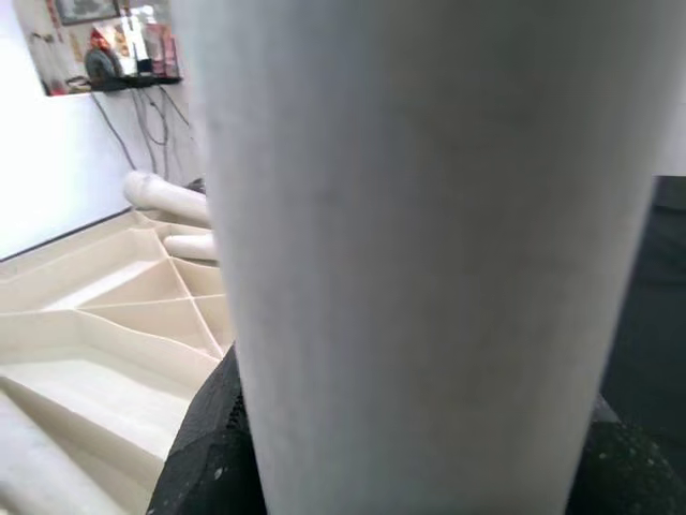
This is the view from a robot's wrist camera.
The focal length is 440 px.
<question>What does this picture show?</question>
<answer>A large pale cylinder fills the middle of the view, with a cream ribbed plastic piece and some pale tube-like parts to its left, and a cluttered wall shelf behind.</answer>
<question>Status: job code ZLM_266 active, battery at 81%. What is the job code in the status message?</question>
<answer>The job code is ZLM_266.</answer>
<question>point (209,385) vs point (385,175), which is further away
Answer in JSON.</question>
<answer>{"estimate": "point (209,385)"}</answer>
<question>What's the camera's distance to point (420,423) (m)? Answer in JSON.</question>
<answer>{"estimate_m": 0.054}</answer>
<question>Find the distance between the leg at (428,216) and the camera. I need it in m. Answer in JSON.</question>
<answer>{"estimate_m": 0.044}</answer>
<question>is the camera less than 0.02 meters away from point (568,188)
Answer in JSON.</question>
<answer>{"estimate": false}</answer>
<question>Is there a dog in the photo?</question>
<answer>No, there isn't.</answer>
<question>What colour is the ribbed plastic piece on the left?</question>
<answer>Cream</answer>
